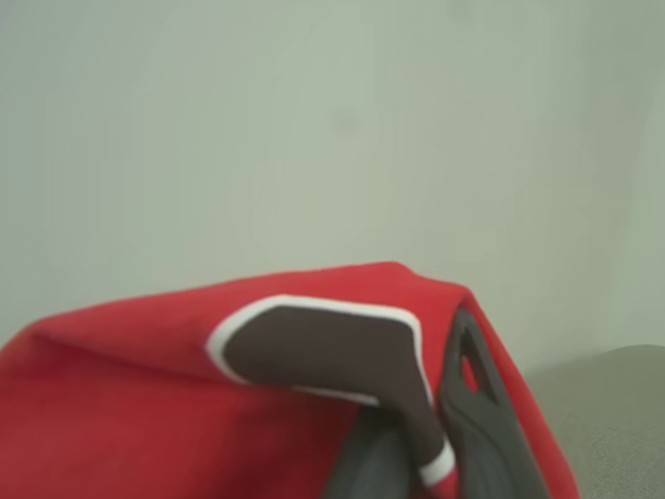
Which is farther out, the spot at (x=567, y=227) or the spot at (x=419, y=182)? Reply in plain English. In this photo, of the spot at (x=567, y=227) and the spot at (x=419, y=182), the more distant one is the spot at (x=567, y=227).
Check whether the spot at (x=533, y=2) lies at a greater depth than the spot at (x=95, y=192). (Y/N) Y
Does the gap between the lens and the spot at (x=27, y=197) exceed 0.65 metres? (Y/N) N
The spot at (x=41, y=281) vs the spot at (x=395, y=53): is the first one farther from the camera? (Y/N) N
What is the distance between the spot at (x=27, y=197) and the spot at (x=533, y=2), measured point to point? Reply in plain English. The distance of the spot at (x=27, y=197) from the spot at (x=533, y=2) is about 0.424 metres.
